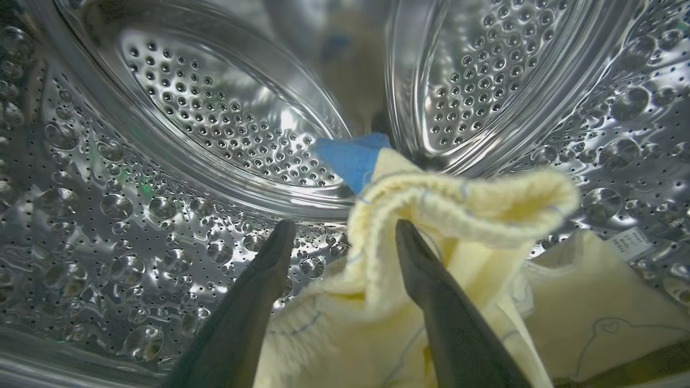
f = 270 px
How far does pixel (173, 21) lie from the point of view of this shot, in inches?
9.4
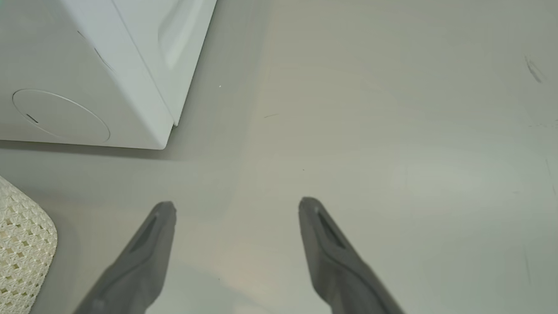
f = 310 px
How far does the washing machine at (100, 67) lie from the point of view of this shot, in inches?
10.2
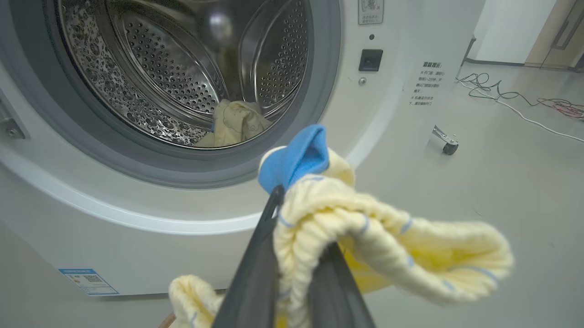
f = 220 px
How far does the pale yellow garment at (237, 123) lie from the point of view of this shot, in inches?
17.0
